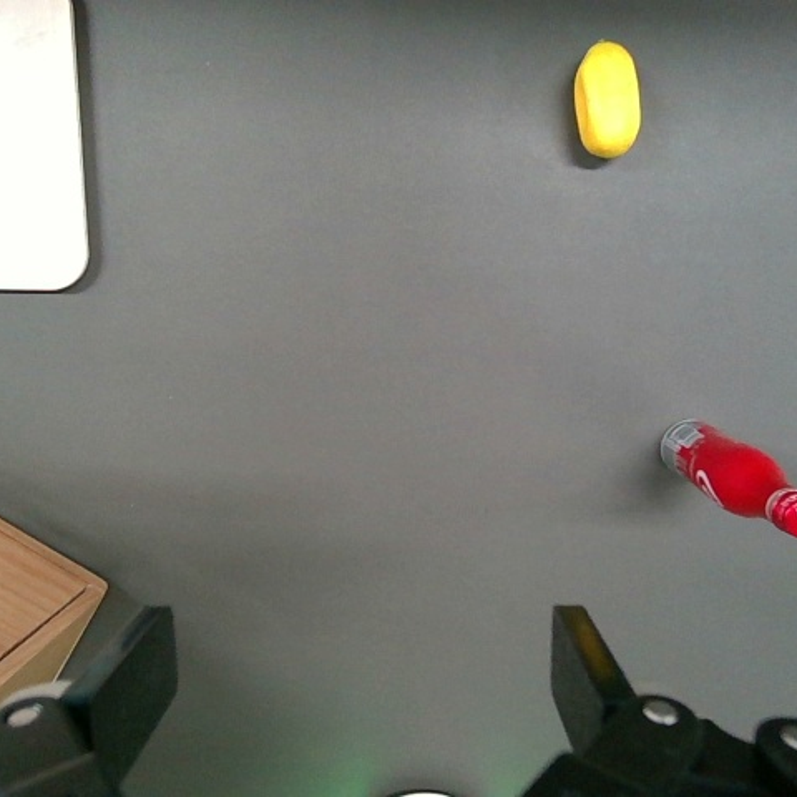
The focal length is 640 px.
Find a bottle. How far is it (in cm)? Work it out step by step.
Location: (738, 474)
Opposite edges: (727, 510), (758, 451)
Size in pixels = √((758 - 727)² + (510 - 451)²) = 67 px
Physical size ≈ 5.0 cm
Depth = focal length · physical size / size in pixels = 640 · 5.0 / 67 = 47.8 cm
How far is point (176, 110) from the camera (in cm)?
54.1
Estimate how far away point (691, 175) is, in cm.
54.2
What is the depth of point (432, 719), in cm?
63.3
